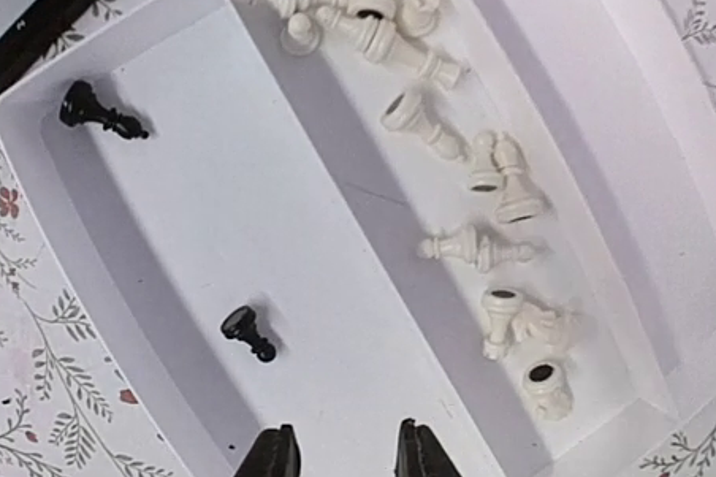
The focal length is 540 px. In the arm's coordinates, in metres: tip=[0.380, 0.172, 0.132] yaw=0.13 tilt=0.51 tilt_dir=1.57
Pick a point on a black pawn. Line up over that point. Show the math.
Black pawn: pixel (241, 322)
Going straight down, the gripper lands at: (321, 320)
Offset right in the picture ≈ -0.032 m
Offset up in the picture ≈ 0.002 m
Picture right, in the arm's axes = (cos(yaw), sin(yaw)) = (cos(0.13), sin(0.13)) = (0.992, 0.130)
Picture up, in the arm's axes = (-sin(yaw), cos(yaw)) = (-0.130, 0.992)
Move = offset right × picture right + offset up × picture up = -0.032 × (0.992, 0.130) + 0.002 × (-0.130, 0.992) = (-0.032, -0.002) m
New position = tip + move = (0.380, 0.172) + (-0.032, -0.002) = (0.348, 0.170) m
Length of the move = √((-0.032)² + (-0.002)²) = 0.032 m
Lined up before the move (within 0.02 m)? 0.032 ≥ 0.02, so no
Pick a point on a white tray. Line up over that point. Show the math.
White tray: pixel (268, 192)
Going straight down, the gripper lands at: (321, 320)
Offset right in the picture ≈ -0.020 m
Offset up in the picture ≈ 0.053 m
Picture right, in the arm's axes = (cos(yaw), sin(yaw)) = (cos(0.13), sin(0.13)) = (0.992, 0.130)
Picture up, in the arm's axes = (-sin(yaw), cos(yaw)) = (-0.130, 0.992)
Move = offset right × picture right + offset up × picture up = -0.020 × (0.992, 0.130) + 0.053 × (-0.130, 0.992) = (-0.027, 0.050) m
New position = tip + move = (0.380, 0.172) + (-0.027, 0.050) = (0.353, 0.222) m
Length of the move = √((-0.027)² + 0.050²) = 0.057 m
Lined up before the move (within 0.02 m)? 0.057 ≥ 0.02, so no
